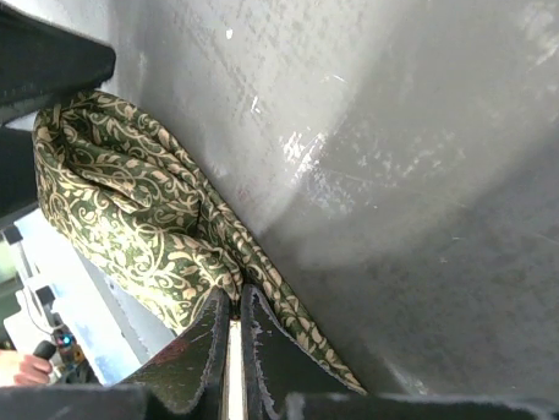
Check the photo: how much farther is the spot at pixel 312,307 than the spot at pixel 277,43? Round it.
0.03 meters
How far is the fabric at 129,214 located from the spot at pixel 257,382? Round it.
0.08 meters
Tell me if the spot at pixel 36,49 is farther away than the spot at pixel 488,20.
yes
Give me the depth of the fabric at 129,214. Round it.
0.14 meters
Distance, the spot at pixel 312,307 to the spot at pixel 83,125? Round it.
0.09 meters
